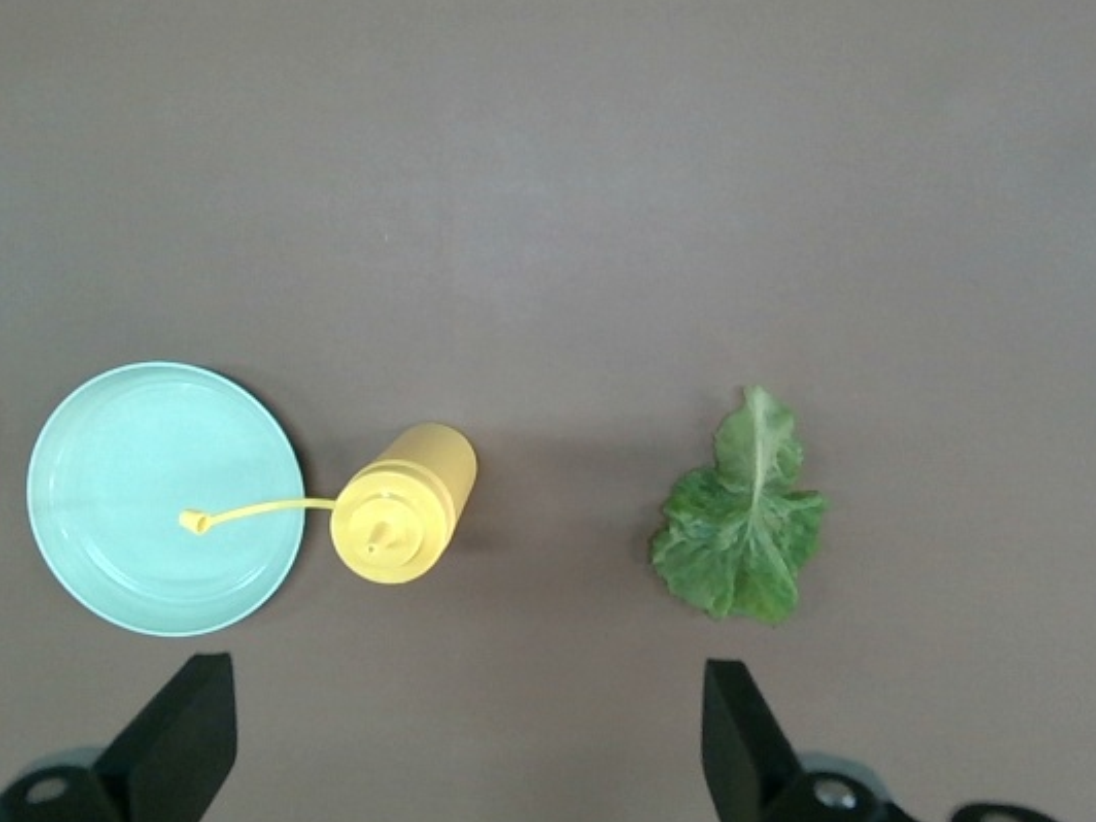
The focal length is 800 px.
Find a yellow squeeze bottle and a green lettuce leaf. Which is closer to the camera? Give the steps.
Yellow squeeze bottle: at (398, 509), depth ≈ 40.5 cm
Green lettuce leaf: at (734, 544), depth ≈ 56.4 cm
Depths: 40.5 < 56.4
Answer: yellow squeeze bottle
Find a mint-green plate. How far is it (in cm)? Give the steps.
Location: (157, 437)
Opposite edges: (165, 363), (165, 635)
Size in pixels = 635 − 363 = 272 px
Actual size ≈ 19.6 cm
Depth = focal length × actual size / size in pixels = 800 × 19.6 / 272 = 57.6 cm
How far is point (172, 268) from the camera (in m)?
0.568
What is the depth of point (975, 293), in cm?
56.1
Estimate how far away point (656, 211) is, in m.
0.558
